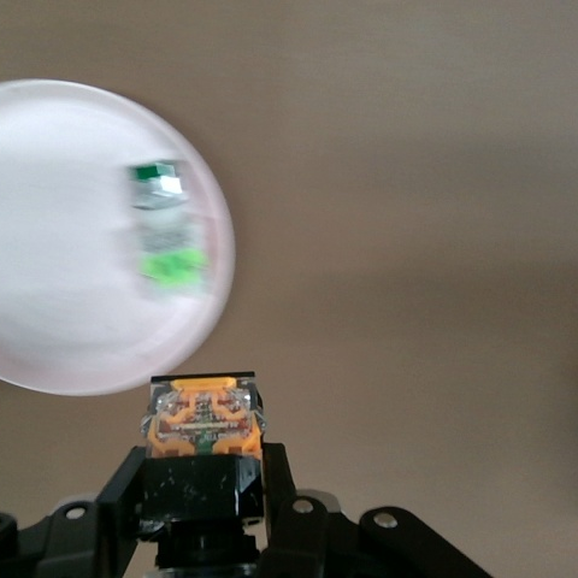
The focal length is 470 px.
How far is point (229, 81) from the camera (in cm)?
25.8
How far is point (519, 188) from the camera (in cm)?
30.2
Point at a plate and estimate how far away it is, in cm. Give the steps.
Pixel: (11, 223)
Edge pixels: (58, 81), (58, 393)
Size in the image = 393 − 81 = 312 px
True size ≈ 18.5 cm
Distance = focal length × true size / size in the image = 470 × 18.5 / 312 = 27.9 cm
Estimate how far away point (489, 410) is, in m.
0.37
